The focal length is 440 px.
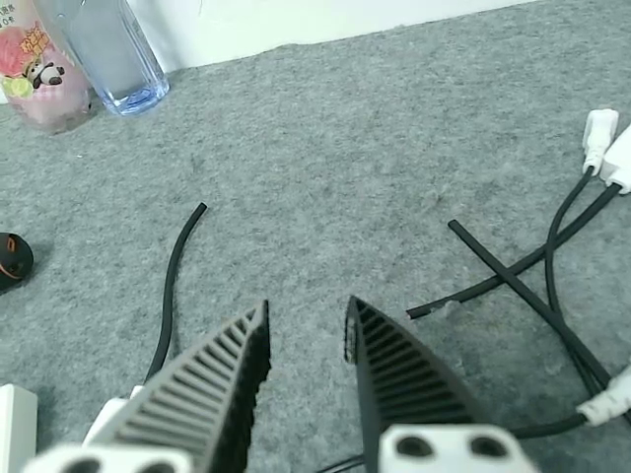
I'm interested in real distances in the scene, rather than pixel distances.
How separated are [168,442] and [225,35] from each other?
0.415m

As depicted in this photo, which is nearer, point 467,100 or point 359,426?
point 359,426

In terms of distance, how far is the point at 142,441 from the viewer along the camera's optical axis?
0.251 ft

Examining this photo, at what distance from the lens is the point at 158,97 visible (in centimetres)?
41.0

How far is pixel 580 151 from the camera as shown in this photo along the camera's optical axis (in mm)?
260

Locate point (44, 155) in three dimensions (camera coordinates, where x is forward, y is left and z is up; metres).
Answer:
(0.393, 0.237, 0.072)

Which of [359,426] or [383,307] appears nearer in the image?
[359,426]

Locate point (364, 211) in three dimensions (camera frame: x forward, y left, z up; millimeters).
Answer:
(266, -30, 15)

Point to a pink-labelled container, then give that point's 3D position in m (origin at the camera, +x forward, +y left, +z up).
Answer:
(39, 70), at (0.371, 0.228, 0.139)

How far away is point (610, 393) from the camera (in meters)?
0.161

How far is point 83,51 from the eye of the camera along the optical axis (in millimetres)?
367

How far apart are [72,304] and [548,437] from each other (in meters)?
0.256

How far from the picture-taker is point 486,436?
0.249 feet

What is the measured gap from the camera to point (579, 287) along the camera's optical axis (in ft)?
0.675

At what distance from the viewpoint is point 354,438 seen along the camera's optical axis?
185mm

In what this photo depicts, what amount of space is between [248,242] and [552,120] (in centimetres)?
20.6

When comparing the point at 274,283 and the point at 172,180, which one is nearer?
the point at 274,283

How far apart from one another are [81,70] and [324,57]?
216mm
